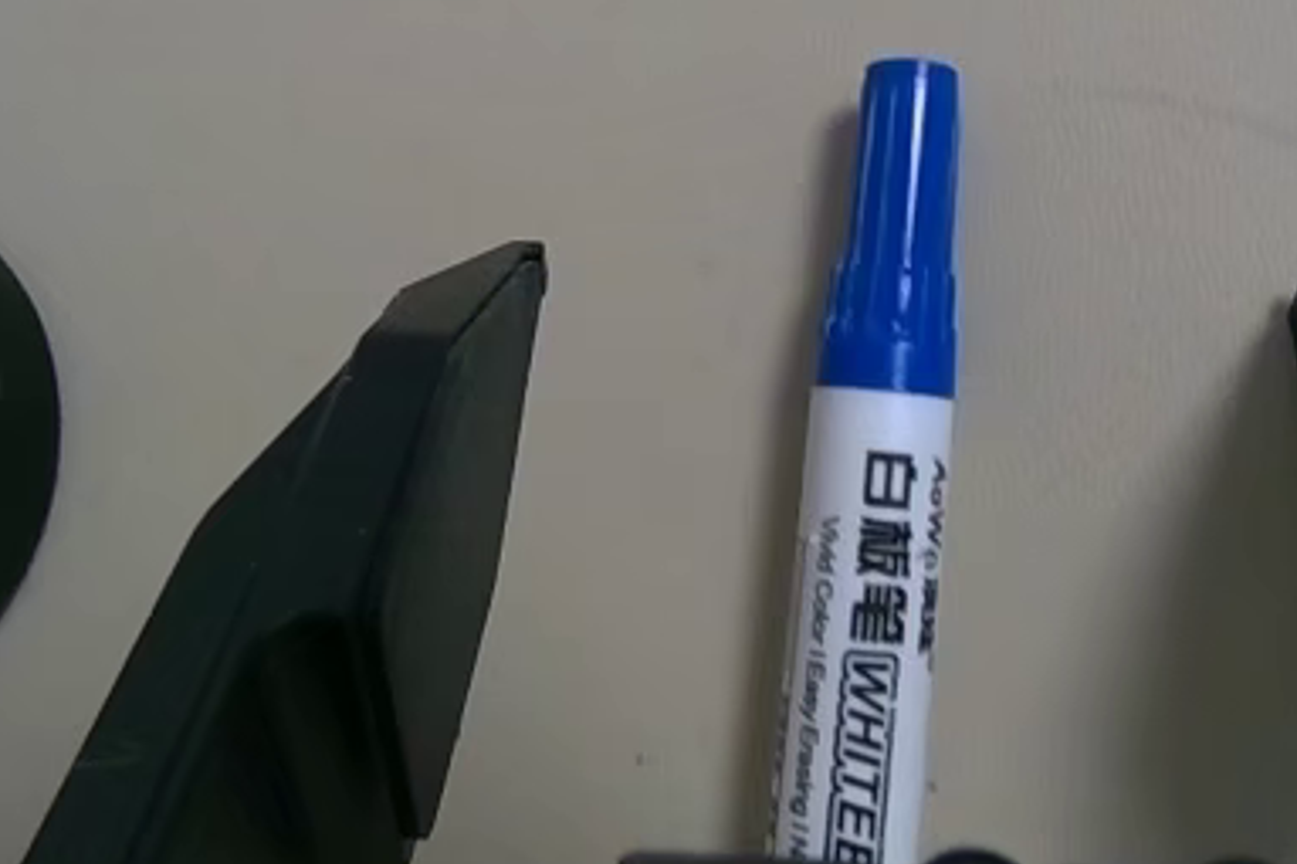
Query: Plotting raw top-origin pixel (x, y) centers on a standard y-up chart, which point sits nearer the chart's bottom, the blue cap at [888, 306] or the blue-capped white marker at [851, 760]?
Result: the blue cap
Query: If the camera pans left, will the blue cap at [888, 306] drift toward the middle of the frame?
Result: no
